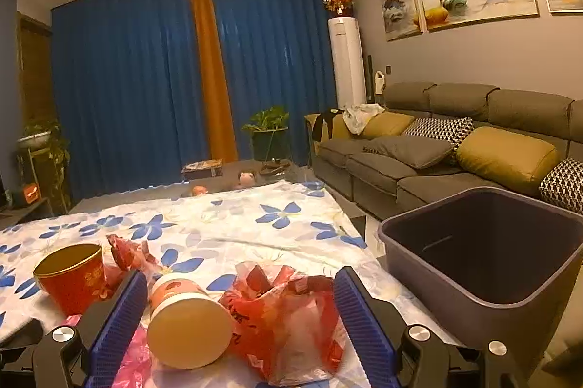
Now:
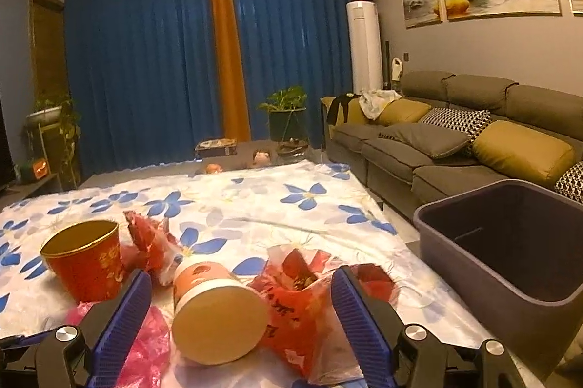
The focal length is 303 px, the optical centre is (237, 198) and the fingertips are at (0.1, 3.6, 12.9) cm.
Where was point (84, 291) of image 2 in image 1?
[73, 307]
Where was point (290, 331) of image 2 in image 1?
[251, 338]
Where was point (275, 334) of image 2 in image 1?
[239, 341]
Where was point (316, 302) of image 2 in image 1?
[272, 311]
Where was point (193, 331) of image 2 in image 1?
[167, 340]
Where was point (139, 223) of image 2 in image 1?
[120, 245]
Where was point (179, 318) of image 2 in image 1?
[152, 329]
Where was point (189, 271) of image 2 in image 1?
[162, 287]
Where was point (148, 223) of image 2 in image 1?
[128, 246]
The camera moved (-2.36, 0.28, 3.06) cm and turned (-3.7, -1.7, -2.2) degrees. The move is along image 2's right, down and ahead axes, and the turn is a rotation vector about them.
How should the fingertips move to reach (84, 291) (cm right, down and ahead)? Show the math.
In image 1: (73, 307)
Lens distortion: too large to triangulate
Estimated depth ≈ 24.6 cm
Right of the camera ≈ -14.3 cm
Down from the camera ≈ 8.7 cm
Offset = (right, down, depth) − fingertips = (-14.3, 8.7, 24.6) − (0.1, 3.6, 12.9) = (-14.4, 5.1, 11.7) cm
Between the fingers? no
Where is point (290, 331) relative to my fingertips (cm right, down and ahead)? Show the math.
In image 1: (251, 338)
Lens distortion: too large to triangulate
Estimated depth ≈ 19.6 cm
Right of the camera ≈ 3.7 cm
Down from the camera ≈ 9.4 cm
Offset = (right, down, depth) − fingertips = (3.7, 9.4, 19.6) − (0.1, 3.6, 12.9) = (3.6, 5.8, 6.7) cm
Between the fingers? no
